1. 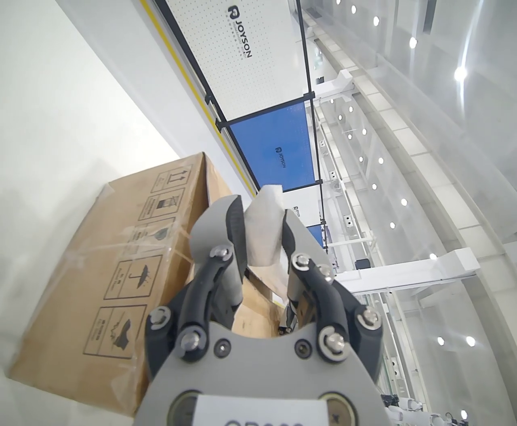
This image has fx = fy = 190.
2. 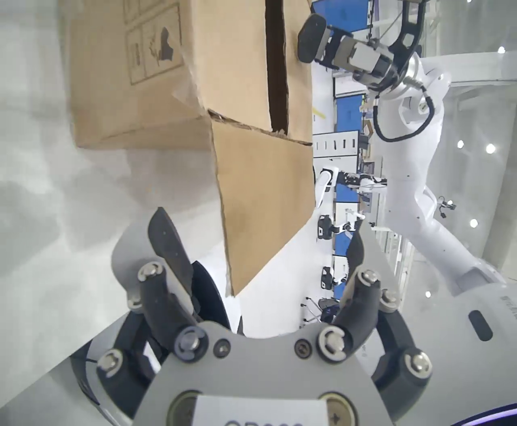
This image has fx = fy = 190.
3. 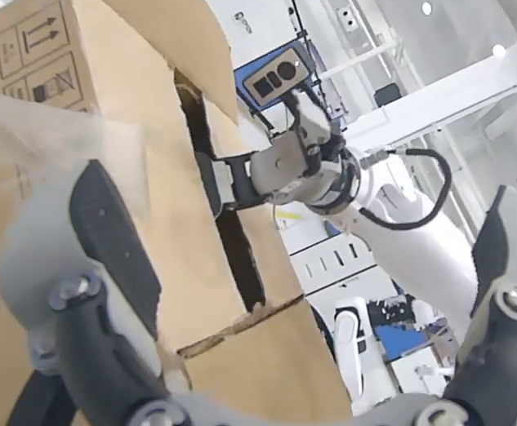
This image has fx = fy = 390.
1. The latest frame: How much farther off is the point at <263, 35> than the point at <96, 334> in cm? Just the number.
354
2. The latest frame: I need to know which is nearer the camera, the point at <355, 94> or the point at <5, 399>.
point at <5, 399>
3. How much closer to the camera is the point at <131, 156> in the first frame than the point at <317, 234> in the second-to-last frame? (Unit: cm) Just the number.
477
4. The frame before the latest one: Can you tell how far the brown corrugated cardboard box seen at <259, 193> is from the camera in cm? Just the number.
18
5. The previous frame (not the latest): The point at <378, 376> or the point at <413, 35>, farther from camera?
point at <413, 35>
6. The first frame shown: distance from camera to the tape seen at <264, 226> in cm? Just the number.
12
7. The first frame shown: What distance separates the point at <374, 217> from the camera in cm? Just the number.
680
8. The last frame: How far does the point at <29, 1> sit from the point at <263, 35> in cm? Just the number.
374
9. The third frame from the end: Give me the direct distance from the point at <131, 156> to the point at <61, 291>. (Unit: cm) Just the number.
23
